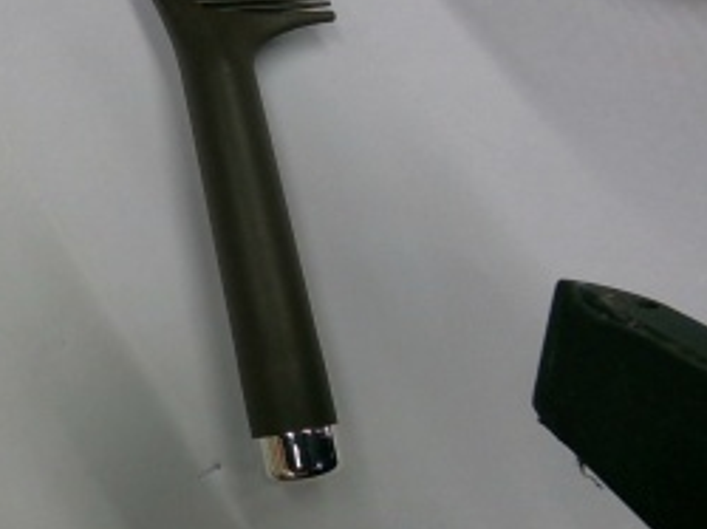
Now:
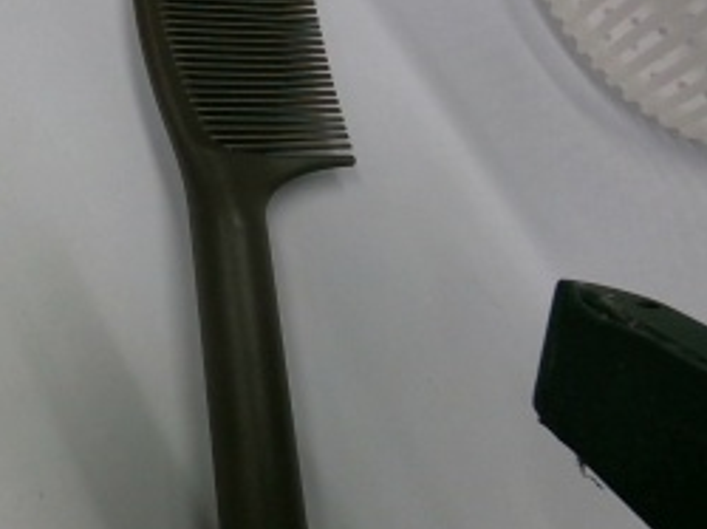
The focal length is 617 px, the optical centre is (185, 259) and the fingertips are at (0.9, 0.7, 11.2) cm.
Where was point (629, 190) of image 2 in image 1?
[602, 29]
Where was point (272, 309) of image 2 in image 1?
[272, 172]
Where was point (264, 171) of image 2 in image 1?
[248, 26]
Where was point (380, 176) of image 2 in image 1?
[361, 33]
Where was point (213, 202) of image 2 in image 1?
[203, 55]
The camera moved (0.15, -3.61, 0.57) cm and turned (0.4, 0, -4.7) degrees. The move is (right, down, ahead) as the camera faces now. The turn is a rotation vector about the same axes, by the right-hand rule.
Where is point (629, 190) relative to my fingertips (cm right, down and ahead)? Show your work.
Match in image 1: (602, 29)
Lens distortion: small
With the camera's turn undone = (602, 29) rotated by (-0.4, 0, 4.7) degrees = (618, 69)
Disparity in y = 69 - 190 = -121 px
Pixels from centre = 69 - 259 = -190 px
Depth = (focal length * move down - pixels from centre * move ahead) / disparity = (617 * (-3.61) - (-190) * 0.57) / (-121) = (-2227.37 - (-108.3)) / (-121) = -2119.07 / (-121) = 17.5 cm
Right of the camera = (x - centre x) * depth / focal length = (629 - 185) * 17.5 / 617 = 12.6 cm
Down from the camera = (y - centre y) * depth / focal length = (190 - 259) * 17.5 / 617 = -2.0 cm
Offset = (right, down, depth) - fingertips = (12.6, -2.0, 17.5) - (0.9, 0.7, 11.2) = (11.7, -2.7, 6.3) cm
Between the fingers? no
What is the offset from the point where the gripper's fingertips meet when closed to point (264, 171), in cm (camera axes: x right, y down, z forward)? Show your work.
Match in image 1: (248, 26)
Lens distortion: small
With the camera's turn undone = (248, 26) rotated by (-0.4, 0, 4.7) degrees = (266, 37)
Disparity in y = 37 - 171 = -134 px
Pixels from centre = 37 - 259 = -222 px
Depth = (focal length * move down - pixels from centre * move ahead) / disparity = (617 * (-3.61) - (-222) * 0.57) / (-134) = (-2227.37 - (-126.54)) / (-134) = -2100.83 / (-134) = 15.7 cm
Right of the camera = (x - centre x) * depth / focal length = (264 - 185) * 15.7 / 617 = 2.0 cm
Down from the camera = (y - centre y) * depth / focal length = (171 - 259) * 15.7 / 617 = -2.2 cm
Offset = (right, down, depth) - fingertips = (2.0, -2.2, 15.7) - (0.9, 0.7, 11.2) = (1.1, -2.9, 4.5) cm
Between the fingers? no
